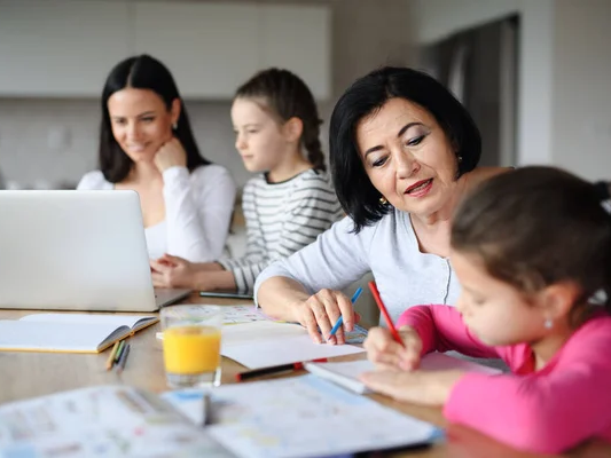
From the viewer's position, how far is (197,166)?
2570 mm

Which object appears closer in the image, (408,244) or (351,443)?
(351,443)

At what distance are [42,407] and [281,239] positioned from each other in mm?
1321

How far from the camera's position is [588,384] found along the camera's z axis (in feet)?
2.64

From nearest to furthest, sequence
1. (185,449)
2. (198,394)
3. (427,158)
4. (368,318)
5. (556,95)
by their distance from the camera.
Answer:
(185,449) < (198,394) < (427,158) < (368,318) < (556,95)

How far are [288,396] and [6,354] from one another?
0.55 m

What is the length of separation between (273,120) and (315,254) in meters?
0.72

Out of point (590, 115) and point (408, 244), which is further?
point (590, 115)

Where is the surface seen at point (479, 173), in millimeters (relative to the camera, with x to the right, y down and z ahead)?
(352, -112, 1586)

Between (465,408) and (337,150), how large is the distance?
2.65ft

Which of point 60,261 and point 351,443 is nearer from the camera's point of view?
point 351,443

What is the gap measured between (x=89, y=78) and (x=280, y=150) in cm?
247

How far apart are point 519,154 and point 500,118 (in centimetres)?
25

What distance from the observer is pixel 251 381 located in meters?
1.02

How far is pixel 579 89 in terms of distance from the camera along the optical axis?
13.7 ft

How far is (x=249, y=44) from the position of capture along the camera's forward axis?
180 inches

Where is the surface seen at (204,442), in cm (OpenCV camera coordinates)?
(-9, 20, 73)

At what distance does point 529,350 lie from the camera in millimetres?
1051

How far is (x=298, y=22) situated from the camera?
4.62 metres

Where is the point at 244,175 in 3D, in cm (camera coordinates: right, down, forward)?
(-38, -33, 490)

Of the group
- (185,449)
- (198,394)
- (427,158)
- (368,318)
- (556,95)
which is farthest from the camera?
(556,95)

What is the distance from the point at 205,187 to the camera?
2507 millimetres

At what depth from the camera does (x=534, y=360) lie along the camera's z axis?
1052 mm
